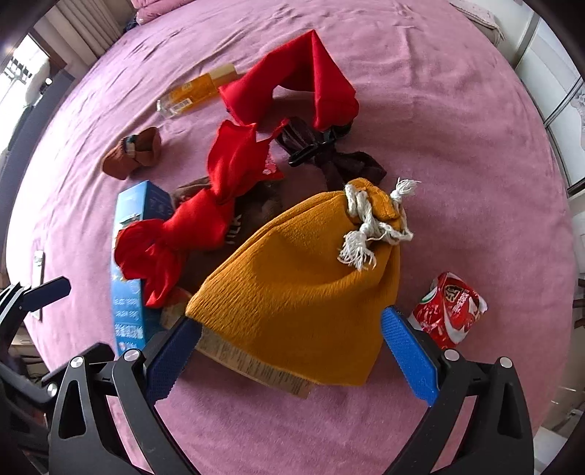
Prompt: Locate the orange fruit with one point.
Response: can't see any orange fruit

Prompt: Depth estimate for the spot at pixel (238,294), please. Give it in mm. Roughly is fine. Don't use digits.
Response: ninety-eight millimetres

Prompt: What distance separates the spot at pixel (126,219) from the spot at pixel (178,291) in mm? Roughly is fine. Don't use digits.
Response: ninety millimetres

